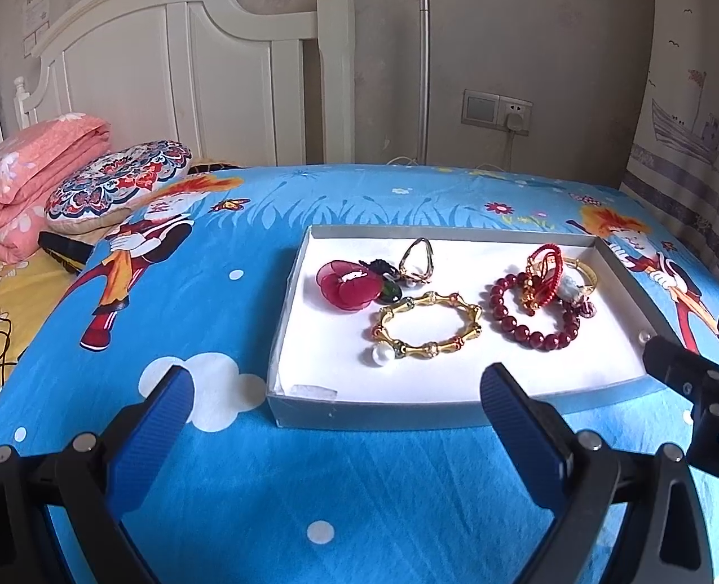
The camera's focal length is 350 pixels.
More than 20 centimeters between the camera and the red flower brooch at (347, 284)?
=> Yes
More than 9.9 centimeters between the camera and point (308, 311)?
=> Yes
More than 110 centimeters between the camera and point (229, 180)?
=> No
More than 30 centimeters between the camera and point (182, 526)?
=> No
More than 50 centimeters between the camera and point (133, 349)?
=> No
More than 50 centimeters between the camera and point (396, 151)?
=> Yes
